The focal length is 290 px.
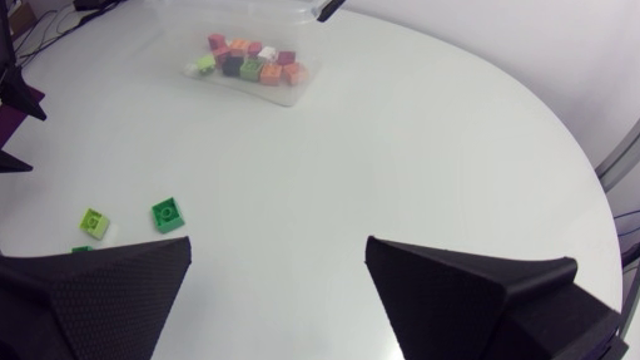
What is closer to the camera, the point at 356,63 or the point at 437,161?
the point at 437,161

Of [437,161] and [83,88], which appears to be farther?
[83,88]

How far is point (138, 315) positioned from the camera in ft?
0.190

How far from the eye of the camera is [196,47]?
38.3 cm

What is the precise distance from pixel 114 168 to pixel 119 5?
2.616 feet

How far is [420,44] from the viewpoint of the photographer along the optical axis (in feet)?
1.931

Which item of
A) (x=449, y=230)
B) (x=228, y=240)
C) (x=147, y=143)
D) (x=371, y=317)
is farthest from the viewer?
(x=147, y=143)

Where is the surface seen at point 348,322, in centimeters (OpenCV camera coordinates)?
(3.5, 15.4, 28.0)

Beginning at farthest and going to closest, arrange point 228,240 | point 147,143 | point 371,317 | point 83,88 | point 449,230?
point 83,88 > point 147,143 > point 449,230 > point 228,240 > point 371,317

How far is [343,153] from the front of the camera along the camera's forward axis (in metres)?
0.397

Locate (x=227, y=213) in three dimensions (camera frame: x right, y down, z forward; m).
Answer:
(-0.112, 0.042, 0.333)

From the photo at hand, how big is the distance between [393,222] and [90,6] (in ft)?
4.092

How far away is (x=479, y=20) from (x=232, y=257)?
73.4 cm

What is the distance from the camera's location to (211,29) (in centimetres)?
33.8

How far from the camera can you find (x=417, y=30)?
0.644 metres

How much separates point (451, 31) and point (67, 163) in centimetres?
88.9

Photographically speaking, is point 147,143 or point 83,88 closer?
point 147,143

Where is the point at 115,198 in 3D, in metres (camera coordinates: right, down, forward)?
(-0.282, 0.029, 0.323)

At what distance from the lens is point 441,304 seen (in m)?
0.061

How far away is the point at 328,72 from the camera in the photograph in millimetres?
492

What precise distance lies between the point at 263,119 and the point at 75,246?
0.339 meters

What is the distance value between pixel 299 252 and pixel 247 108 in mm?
242

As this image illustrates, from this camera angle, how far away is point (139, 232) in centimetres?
30.4
